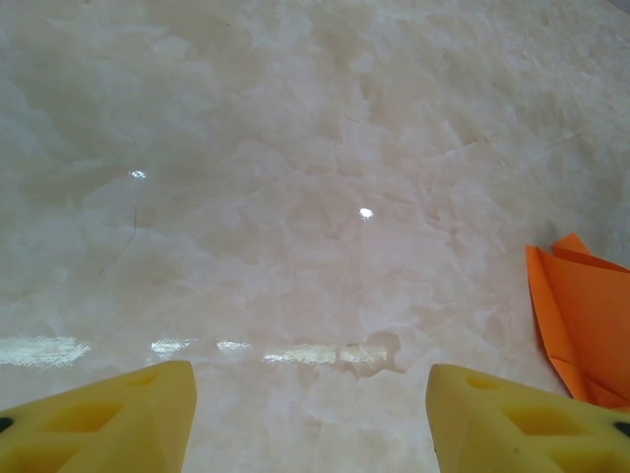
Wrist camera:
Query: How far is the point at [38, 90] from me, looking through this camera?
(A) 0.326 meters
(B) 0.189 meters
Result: (B) 0.189 meters
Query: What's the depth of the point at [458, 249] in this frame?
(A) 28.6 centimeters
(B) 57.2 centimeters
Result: (A) 28.6 centimeters
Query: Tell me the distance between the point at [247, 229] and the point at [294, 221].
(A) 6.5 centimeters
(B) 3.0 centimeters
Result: (B) 3.0 centimeters
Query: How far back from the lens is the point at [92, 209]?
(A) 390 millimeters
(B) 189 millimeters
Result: (B) 189 millimeters
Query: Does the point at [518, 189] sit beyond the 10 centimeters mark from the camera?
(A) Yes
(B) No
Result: (A) Yes
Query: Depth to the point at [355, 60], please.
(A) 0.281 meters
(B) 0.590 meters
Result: (A) 0.281 meters
